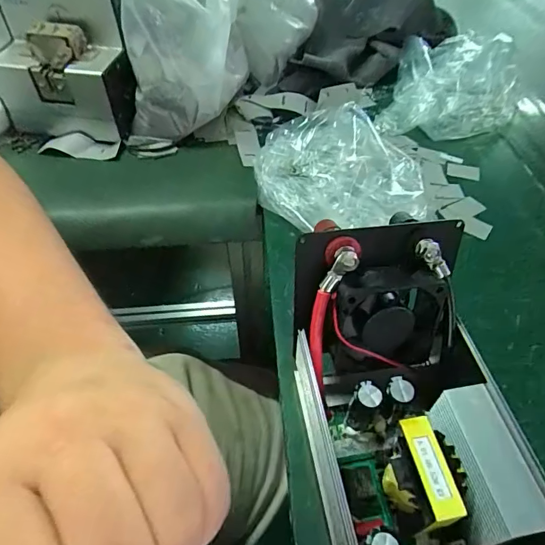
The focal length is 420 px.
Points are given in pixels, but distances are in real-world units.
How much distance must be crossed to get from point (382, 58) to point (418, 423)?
1.713 ft

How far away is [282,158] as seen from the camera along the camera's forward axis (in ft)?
1.417

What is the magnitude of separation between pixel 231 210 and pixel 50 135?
9.09 inches

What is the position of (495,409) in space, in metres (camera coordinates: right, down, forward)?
(0.113, 0.070, 0.216)

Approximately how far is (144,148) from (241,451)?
34.0 cm

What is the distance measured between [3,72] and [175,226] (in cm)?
23.9

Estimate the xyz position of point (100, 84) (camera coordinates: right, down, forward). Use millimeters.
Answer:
(-168, -183, 414)

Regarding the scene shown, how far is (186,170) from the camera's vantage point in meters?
0.437

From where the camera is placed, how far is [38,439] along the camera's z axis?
0.411 ft

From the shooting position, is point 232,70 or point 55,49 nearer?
point 55,49

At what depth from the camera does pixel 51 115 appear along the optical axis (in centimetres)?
44.9

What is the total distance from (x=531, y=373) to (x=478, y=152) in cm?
27.4

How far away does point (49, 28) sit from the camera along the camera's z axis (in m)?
0.415

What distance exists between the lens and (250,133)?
0.465 meters

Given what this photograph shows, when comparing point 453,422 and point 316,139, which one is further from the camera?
point 316,139

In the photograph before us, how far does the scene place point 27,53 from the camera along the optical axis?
0.423m

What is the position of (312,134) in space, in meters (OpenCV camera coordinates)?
(0.041, -0.143, 0.440)

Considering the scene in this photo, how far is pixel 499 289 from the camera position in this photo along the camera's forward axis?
0.343 metres

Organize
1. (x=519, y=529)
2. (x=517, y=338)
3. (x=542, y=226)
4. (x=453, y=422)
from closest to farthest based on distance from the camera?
(x=519, y=529), (x=453, y=422), (x=517, y=338), (x=542, y=226)

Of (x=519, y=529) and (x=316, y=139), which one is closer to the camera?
(x=519, y=529)

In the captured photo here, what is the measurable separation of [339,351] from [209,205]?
0.213 meters

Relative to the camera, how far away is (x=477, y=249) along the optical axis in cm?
37.0

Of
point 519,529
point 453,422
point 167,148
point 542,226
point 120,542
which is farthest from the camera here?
point 167,148
